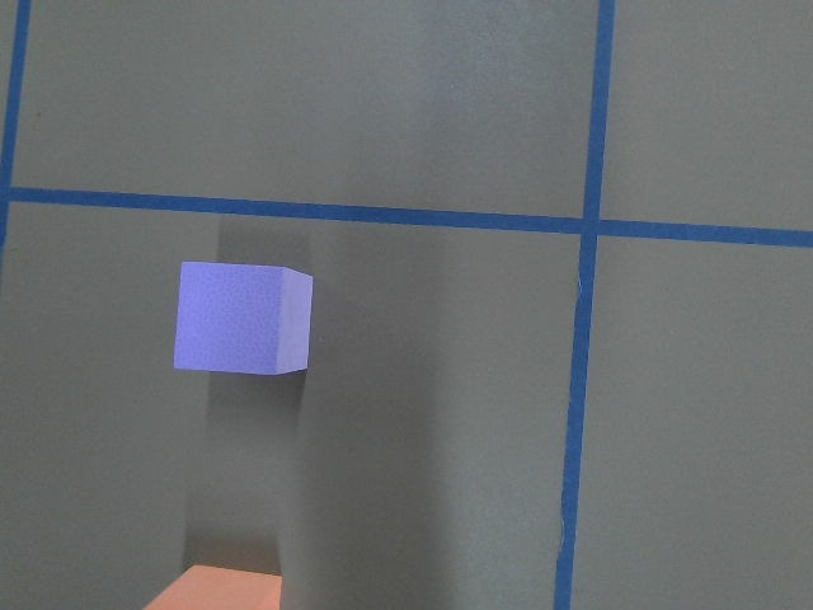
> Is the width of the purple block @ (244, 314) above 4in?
no
